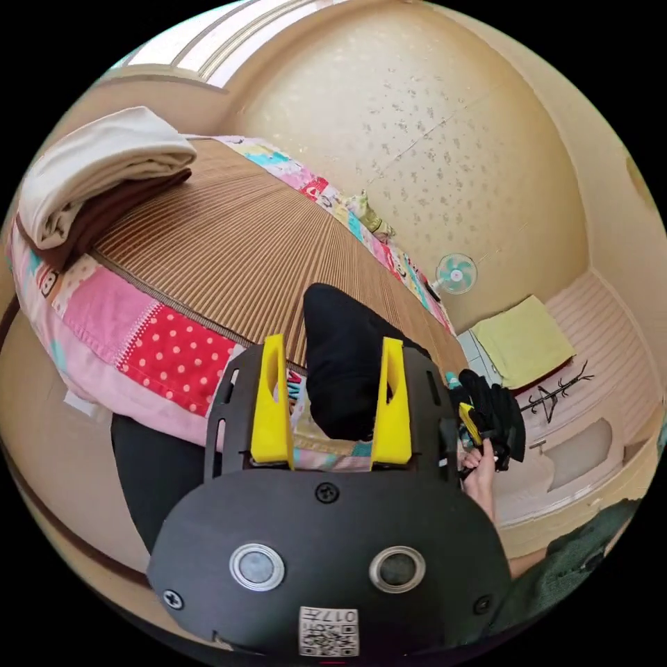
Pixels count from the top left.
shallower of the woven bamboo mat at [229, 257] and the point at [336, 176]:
The woven bamboo mat at [229, 257]
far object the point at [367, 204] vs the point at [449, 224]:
The point at [449, 224]
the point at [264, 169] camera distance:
0.74 metres
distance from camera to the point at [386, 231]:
1.54 metres
